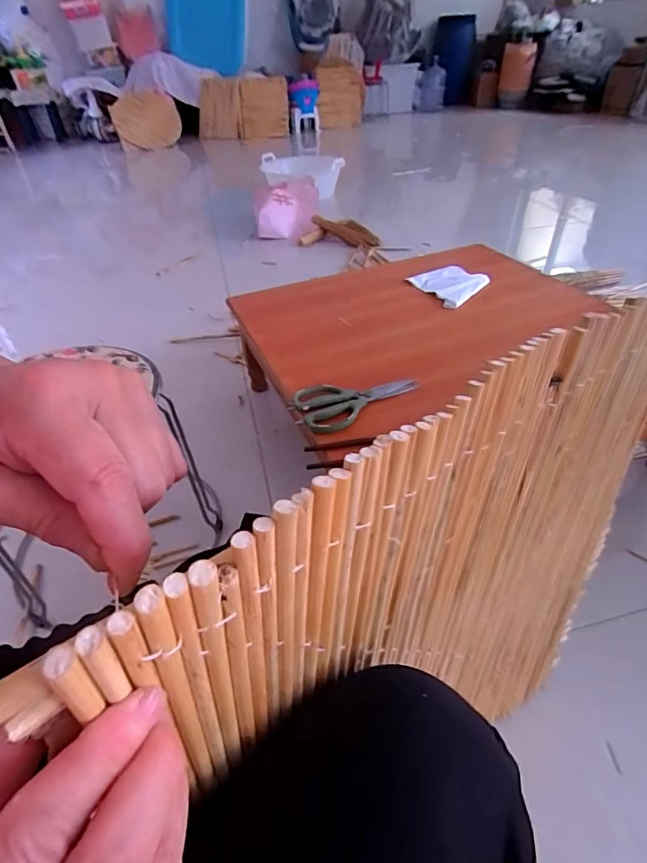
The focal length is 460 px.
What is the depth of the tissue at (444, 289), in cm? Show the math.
Endpoints: (406, 281), (489, 282)
Real span ≈ 18.5 cm
Span in pixels = sqrt((489 - 406)^2 + (282 - 281)^2) = 83 px
Depth = focal length * real span / span in pixels = 460 * 18.5 / 83 = 102.5 cm
